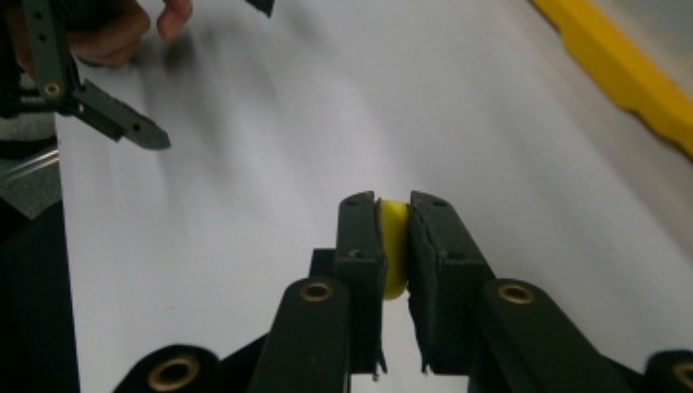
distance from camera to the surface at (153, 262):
9.0 inches
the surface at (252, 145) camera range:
9.8 inches
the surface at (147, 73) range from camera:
11.5 inches
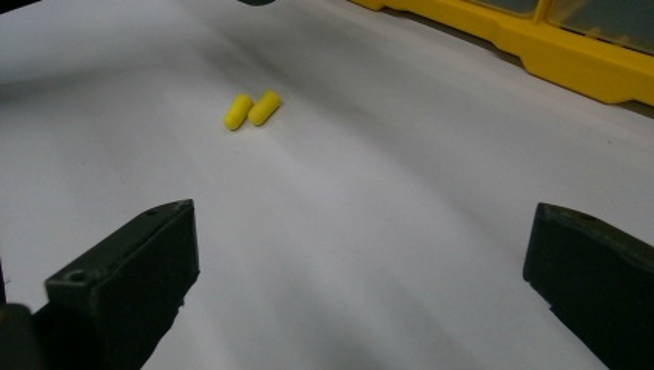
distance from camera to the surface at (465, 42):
9.8 inches
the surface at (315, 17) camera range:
12.0 inches
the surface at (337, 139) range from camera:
7.9 inches
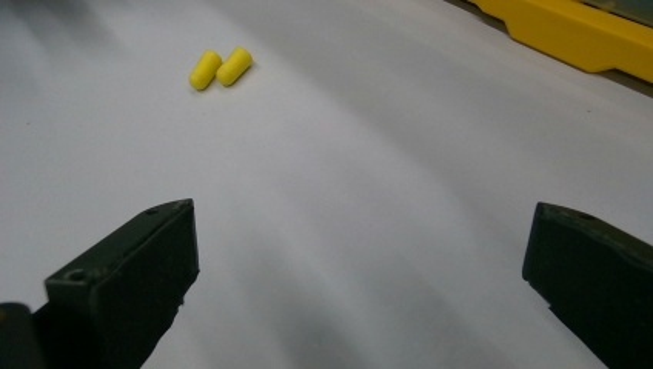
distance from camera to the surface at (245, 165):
6.5 inches
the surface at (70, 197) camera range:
6.4 inches
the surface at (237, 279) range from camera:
5.3 inches
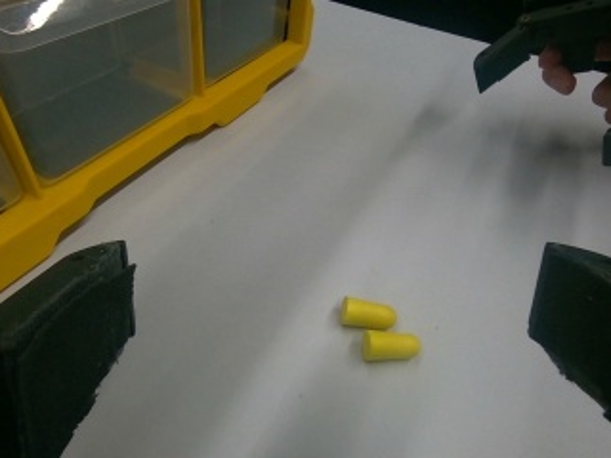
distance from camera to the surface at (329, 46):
16.1 inches
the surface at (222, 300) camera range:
7.7 inches
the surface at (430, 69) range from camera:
15.8 inches
